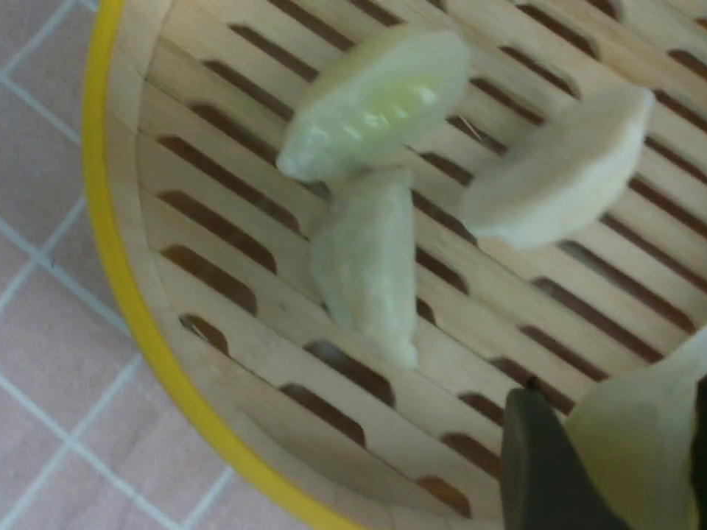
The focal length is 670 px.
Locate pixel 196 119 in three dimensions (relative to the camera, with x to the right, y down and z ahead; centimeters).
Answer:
(-4.8, -4.4, 20.4)

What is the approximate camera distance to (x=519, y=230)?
18.7 cm

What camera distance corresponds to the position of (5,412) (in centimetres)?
22.9

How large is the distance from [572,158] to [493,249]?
3.5 cm

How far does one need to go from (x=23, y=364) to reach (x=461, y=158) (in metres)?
0.163

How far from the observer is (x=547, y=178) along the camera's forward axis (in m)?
0.189

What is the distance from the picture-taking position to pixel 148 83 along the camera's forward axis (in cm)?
20.1

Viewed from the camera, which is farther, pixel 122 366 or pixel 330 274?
pixel 122 366

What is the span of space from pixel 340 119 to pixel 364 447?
0.097 meters

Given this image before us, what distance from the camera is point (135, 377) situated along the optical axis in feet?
0.755

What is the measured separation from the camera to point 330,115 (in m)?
0.188

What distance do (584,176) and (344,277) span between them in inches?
2.87

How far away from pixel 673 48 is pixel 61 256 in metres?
0.214

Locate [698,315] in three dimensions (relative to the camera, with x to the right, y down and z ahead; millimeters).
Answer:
(106, 16, 206)

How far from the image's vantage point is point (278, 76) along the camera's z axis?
8.15 inches

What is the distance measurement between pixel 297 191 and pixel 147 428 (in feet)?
0.321

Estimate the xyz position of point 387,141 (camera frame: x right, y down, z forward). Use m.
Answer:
(0.010, -0.036, 0.197)

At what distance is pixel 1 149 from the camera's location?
0.235m

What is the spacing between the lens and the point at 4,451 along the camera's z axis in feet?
0.750

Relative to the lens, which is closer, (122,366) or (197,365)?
(197,365)
